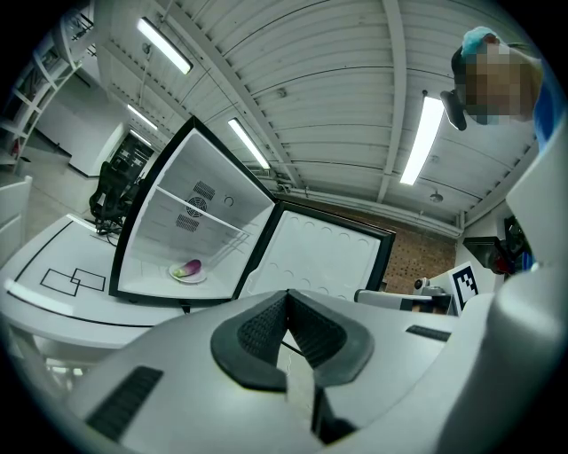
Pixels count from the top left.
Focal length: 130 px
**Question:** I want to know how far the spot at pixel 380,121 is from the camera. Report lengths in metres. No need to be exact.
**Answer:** Estimated at 1.18 m.

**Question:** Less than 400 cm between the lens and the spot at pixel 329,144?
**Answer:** yes

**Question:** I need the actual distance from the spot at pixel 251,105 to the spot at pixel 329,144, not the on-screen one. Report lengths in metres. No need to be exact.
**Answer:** 1.43 m or so.

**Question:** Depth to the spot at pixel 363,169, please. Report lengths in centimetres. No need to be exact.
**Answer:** Somewhere near 204 cm.

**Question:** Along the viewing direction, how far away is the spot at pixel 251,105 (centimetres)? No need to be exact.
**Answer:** I'd say 167 cm.

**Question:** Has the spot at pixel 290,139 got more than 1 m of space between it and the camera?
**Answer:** yes

